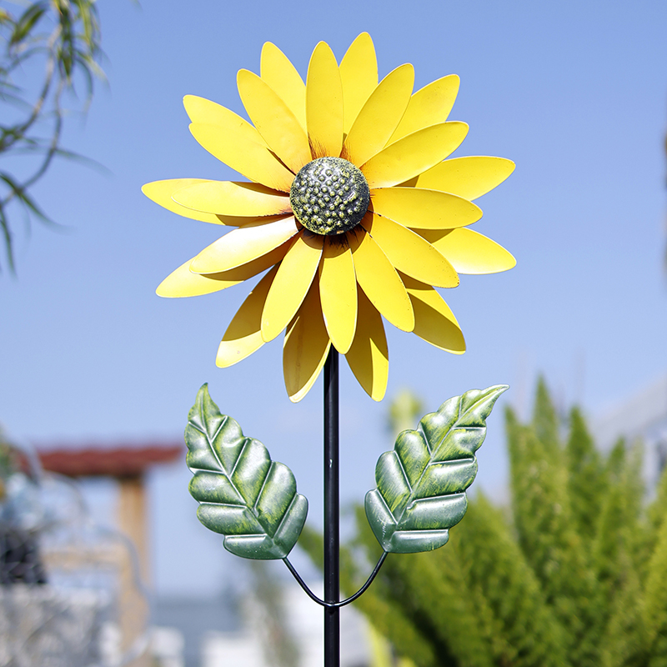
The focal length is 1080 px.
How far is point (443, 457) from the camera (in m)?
0.888
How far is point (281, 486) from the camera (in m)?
0.892
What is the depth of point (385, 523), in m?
0.883
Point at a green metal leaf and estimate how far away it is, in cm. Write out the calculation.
Location: (240, 486)
Endpoints: (192, 408), (283, 556)
Size in pixels = sqrt((283 - 192)^2 + (556 - 408)^2) = 174 px
Actual size: about 14.5 cm
Distance = focal length * actual size / size in pixels = 1080 * 14.5 / 174 = 90.0 cm
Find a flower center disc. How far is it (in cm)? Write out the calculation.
Location: (329, 196)
Endpoints: (290, 203), (368, 188)
Size in pixels = sqrt((368 - 290)^2 + (203 - 188)^2) = 79 px
Actual size: about 6.5 cm
Distance = focal length * actual size / size in pixels = 1080 * 6.5 / 79 = 88.9 cm
